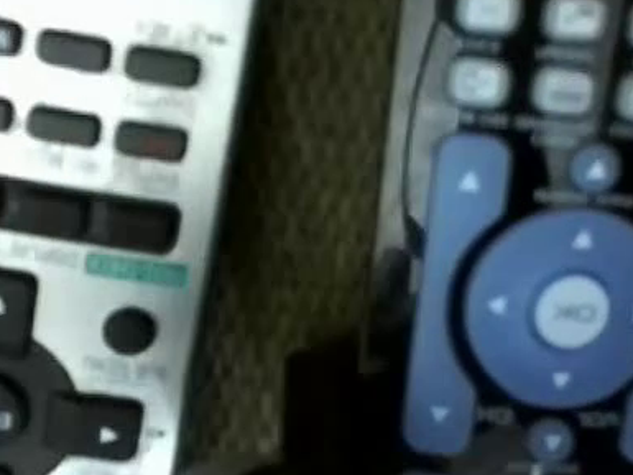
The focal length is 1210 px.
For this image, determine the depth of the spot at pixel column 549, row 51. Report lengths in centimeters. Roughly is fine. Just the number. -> 14
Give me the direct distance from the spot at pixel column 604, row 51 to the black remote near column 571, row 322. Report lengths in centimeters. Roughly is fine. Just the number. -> 3
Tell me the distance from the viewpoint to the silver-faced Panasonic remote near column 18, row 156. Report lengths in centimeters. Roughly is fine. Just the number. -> 15
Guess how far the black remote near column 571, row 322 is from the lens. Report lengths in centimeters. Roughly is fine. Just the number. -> 14
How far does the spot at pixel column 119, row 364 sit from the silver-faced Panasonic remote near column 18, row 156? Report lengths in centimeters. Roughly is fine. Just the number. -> 3
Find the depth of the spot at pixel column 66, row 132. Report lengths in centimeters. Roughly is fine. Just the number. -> 15
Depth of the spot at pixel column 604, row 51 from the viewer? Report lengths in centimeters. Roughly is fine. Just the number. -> 14
